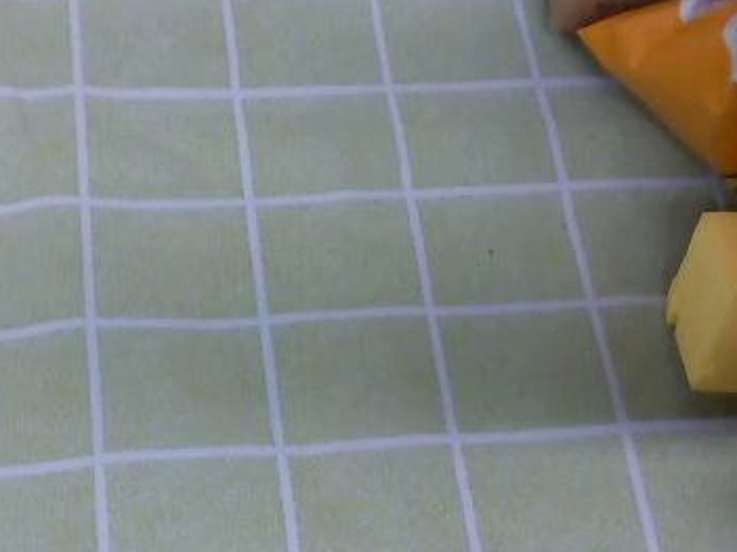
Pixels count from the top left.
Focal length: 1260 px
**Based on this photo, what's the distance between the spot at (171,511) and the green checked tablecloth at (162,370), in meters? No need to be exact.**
0.04 m.

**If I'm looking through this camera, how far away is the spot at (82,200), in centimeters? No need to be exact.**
37 cm.

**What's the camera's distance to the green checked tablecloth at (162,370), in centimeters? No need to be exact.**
35 cm.

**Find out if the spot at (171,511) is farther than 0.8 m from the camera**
Nope.

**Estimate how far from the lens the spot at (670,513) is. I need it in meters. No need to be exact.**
0.35 m.

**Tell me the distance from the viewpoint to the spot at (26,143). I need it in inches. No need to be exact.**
15 in.

